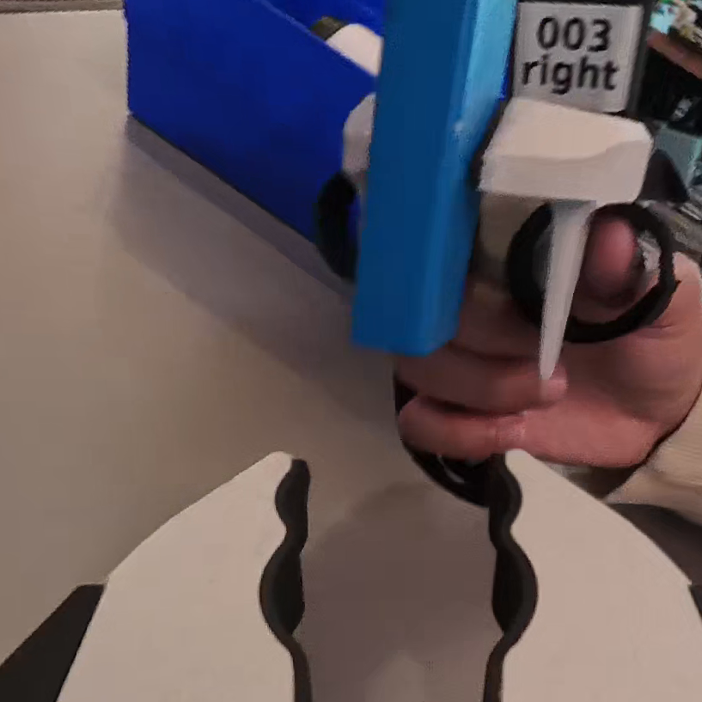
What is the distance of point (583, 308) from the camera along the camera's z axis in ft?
0.71

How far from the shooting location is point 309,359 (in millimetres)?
362

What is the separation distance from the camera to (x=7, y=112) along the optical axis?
44.4 centimetres

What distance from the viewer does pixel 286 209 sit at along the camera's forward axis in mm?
455

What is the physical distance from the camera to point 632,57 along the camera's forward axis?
0.25 meters

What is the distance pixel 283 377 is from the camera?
342mm

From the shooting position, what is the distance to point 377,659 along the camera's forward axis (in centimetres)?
23.3

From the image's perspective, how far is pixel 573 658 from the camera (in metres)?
0.07

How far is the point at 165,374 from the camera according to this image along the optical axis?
317 mm
